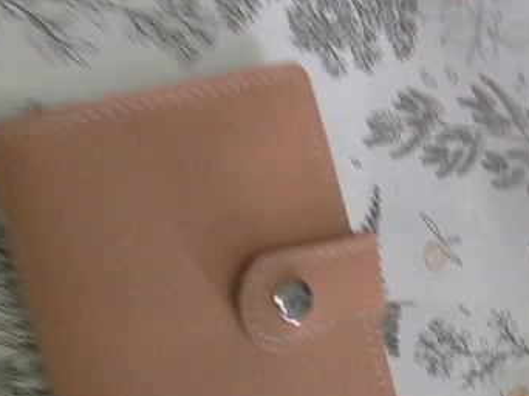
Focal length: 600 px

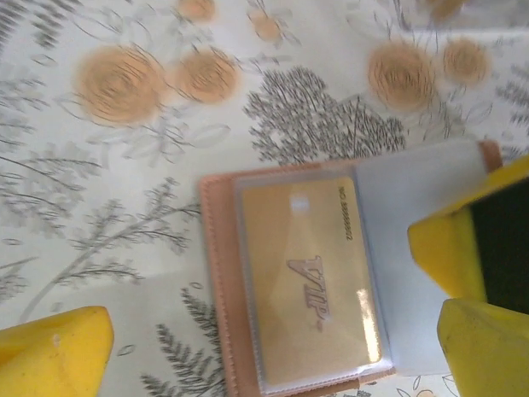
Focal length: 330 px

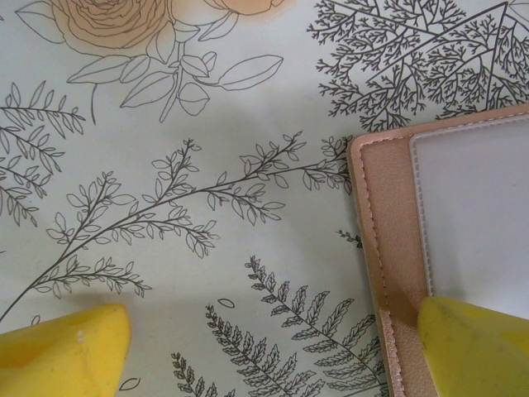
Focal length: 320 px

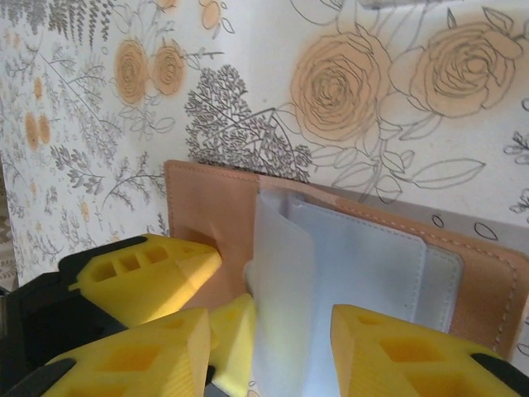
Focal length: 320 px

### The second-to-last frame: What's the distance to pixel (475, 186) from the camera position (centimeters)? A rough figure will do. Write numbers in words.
ten centimetres

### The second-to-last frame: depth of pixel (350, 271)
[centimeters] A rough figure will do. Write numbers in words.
ten centimetres

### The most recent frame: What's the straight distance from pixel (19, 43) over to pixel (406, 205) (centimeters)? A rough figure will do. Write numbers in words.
forty centimetres

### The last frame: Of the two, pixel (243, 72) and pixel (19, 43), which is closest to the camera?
pixel (243, 72)

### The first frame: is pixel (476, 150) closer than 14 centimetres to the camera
no

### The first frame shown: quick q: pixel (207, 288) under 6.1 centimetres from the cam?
no

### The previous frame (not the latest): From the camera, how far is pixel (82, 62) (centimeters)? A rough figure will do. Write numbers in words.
ten centimetres

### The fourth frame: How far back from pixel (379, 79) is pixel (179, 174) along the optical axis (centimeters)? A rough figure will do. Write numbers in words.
seven centimetres

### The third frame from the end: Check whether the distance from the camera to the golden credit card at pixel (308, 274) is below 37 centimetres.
yes

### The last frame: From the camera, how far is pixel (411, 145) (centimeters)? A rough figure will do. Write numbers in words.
eleven centimetres

